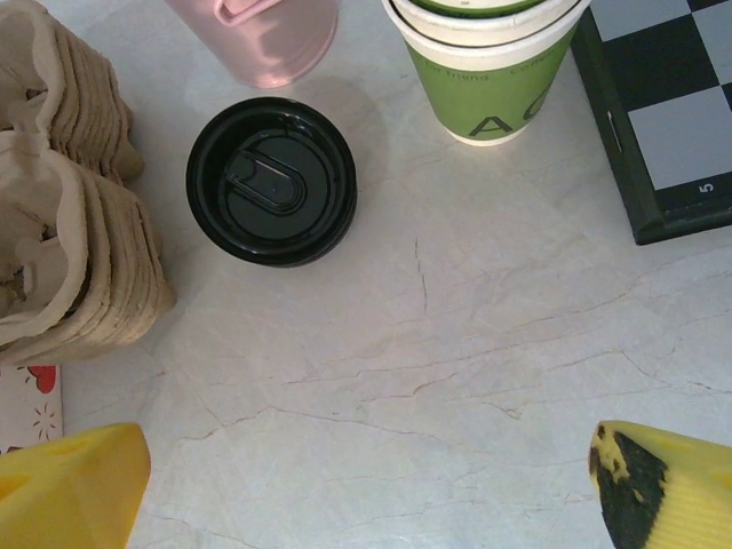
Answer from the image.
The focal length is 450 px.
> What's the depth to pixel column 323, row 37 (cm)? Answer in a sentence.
The depth of pixel column 323, row 37 is 30.1 centimetres.
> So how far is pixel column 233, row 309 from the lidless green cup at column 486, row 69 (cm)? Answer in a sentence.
Between pixel column 233, row 309 and the lidless green cup at column 486, row 69, the distance is 20.8 centimetres.
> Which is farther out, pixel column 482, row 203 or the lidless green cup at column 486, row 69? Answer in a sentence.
Of pixel column 482, row 203 and the lidless green cup at column 486, row 69, the more remote from the camera is pixel column 482, row 203.
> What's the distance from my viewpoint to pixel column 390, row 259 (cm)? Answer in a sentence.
From the lens, pixel column 390, row 259 is about 27.6 centimetres away.
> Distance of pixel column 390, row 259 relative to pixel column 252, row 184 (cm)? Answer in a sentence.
The 3D distance between pixel column 252, row 184 and pixel column 390, row 259 comes to 9.3 centimetres.
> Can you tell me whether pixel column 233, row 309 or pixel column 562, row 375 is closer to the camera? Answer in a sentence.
Between pixel column 233, row 309 and pixel column 562, row 375, the one that comes first in depth is pixel column 562, row 375.
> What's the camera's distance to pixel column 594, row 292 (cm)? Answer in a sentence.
The camera sees pixel column 594, row 292 at a depth of 24.4 centimetres.
